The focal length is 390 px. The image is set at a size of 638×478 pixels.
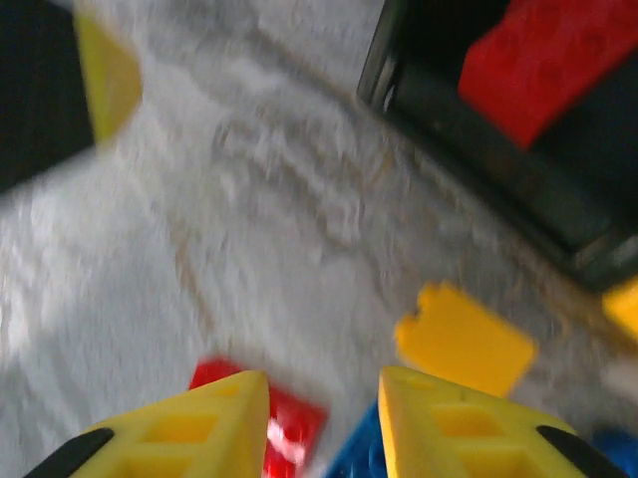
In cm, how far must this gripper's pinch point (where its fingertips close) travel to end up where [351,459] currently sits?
8.2

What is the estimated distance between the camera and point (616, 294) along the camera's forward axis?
125 millimetres

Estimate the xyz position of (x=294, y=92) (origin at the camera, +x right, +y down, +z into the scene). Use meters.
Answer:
(-0.014, -0.080, 0.209)

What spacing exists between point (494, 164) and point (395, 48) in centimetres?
5.5

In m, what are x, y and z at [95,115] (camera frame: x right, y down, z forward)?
(-0.058, -0.032, 0.099)

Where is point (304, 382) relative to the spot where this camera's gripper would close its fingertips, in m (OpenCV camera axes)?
(-0.009, 0.033, 0.092)

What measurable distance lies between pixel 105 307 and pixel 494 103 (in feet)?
0.733

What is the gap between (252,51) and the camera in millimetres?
221

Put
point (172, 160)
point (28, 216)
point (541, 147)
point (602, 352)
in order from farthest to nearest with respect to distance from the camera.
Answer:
1. point (28, 216)
2. point (172, 160)
3. point (602, 352)
4. point (541, 147)

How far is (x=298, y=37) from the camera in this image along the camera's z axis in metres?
0.214

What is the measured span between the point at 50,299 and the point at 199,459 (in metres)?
0.235

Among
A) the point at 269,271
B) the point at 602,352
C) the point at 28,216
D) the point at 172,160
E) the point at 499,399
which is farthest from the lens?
the point at 28,216

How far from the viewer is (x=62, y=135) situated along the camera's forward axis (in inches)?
3.67

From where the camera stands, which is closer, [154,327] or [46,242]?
[154,327]

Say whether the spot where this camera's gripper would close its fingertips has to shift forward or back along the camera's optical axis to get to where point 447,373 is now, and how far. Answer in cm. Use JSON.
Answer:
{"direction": "forward", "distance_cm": 4.5}

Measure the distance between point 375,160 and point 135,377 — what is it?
0.570 ft

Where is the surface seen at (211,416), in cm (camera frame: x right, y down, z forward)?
(-2.0, 3.2, 7.0)

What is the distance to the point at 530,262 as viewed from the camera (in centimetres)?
16.4

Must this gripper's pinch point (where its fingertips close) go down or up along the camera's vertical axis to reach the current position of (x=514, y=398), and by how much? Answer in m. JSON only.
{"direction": "down", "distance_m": 0.030}

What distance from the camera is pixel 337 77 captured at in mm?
203

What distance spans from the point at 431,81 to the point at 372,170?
0.190 ft

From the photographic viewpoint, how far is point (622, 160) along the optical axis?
0.455 feet

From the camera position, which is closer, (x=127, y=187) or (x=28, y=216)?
(x=127, y=187)

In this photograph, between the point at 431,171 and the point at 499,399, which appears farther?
the point at 431,171

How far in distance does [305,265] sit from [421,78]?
0.099 meters

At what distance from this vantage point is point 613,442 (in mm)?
140

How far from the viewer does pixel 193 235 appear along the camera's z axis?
214mm
